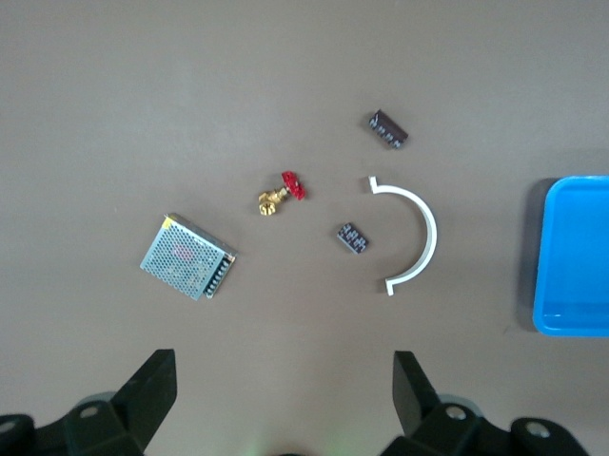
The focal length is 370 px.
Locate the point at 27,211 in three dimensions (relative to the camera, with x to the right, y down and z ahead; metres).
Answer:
(-0.484, -0.036, 0.631)

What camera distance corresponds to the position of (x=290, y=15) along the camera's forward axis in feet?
1.851

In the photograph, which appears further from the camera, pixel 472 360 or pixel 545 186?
pixel 472 360

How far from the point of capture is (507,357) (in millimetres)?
651

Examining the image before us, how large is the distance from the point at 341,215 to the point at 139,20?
443 millimetres

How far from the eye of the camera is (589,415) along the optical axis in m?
0.665

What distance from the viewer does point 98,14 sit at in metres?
0.572

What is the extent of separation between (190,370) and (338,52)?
605 millimetres

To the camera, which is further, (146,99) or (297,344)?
(297,344)

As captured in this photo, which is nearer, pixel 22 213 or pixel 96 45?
pixel 96 45

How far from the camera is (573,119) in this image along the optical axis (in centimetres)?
57.7

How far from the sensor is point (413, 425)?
4.68 inches

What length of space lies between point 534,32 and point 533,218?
0.945 feet

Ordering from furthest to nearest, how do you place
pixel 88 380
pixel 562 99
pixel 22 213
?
pixel 88 380 → pixel 22 213 → pixel 562 99

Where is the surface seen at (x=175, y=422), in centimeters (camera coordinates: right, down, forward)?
(-25.1, 36.2, 69.5)

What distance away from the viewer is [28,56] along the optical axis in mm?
586

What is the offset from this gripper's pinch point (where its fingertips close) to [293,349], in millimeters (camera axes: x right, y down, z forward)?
(-15, 148, 497)

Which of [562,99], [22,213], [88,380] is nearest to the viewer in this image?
[562,99]

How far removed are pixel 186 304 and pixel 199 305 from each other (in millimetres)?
24

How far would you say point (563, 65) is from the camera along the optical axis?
564 millimetres

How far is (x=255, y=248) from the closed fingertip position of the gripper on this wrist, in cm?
47.4

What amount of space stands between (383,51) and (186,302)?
53.0 centimetres

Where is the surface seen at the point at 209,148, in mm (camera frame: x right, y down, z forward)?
(-160, -137, 603)

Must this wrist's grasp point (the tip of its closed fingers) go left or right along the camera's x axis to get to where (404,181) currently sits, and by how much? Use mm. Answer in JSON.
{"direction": "right", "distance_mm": 170}

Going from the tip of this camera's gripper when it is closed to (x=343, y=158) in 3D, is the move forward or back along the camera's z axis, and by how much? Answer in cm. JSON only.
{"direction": "forward", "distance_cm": 43.6}

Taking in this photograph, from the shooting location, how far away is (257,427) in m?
0.691

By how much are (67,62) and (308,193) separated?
0.441 meters
